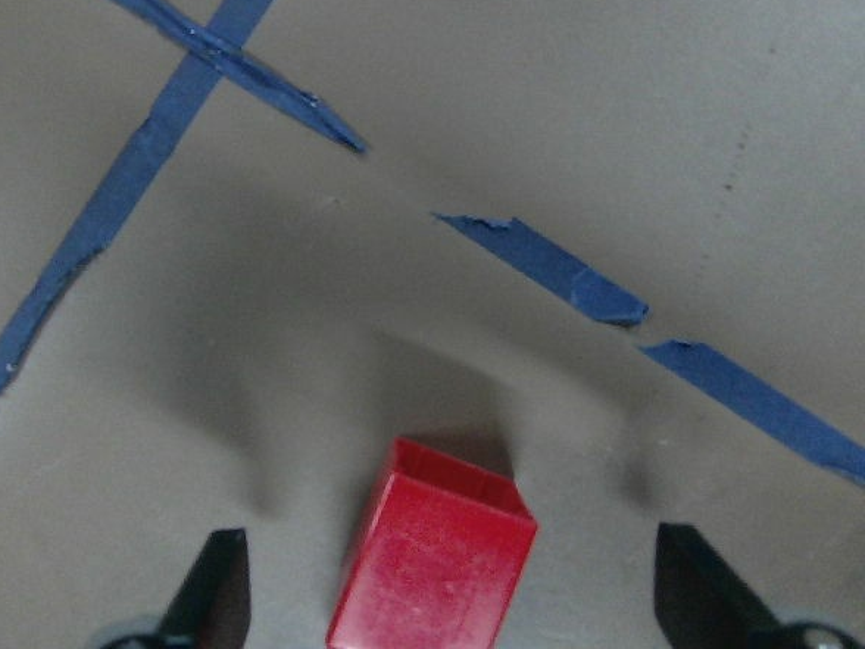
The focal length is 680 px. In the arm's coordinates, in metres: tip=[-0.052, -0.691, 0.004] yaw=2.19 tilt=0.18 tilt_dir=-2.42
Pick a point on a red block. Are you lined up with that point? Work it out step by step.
Red block: at (447, 532)
Spot straight below the gripper: (447, 542)
Offset right in the image: about -0.001 m
Offset up in the image: about 0.011 m
Image right, in the arm's axes = (cos(yaw), sin(yaw)) = (cos(2.19), sin(2.19)) = (-0.580, 0.814)
Image up, in the arm's axes = (-sin(yaw), cos(yaw)) = (-0.814, -0.580)
Move = offset right * image right + offset up * image up = -0.001 * (-0.580, 0.814) + 0.011 * (-0.814, -0.580) = (-0.008, -0.007) m
Goal = tip + move = (-0.052, -0.691) + (-0.008, -0.007) = (-0.060, -0.698) m
Distance to move = sqrt((-0.008)^2 + (-0.007)^2) = 0.011 m
Lined up (within 0.02 m)? 0.011 < 0.02, so yes
